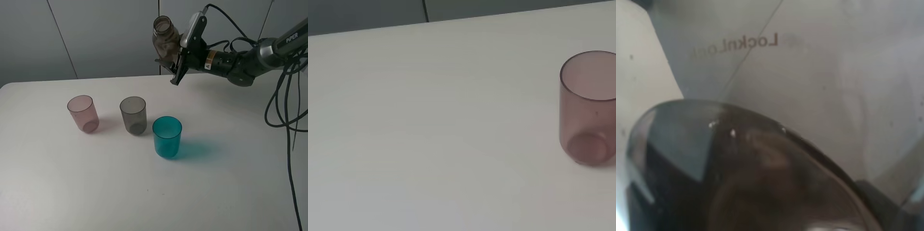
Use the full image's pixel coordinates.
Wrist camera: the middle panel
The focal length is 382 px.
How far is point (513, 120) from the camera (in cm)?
50.4
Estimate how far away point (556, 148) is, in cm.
47.1
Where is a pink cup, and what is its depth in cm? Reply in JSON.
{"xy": [597, 107], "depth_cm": 37.7}
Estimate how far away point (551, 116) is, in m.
0.505
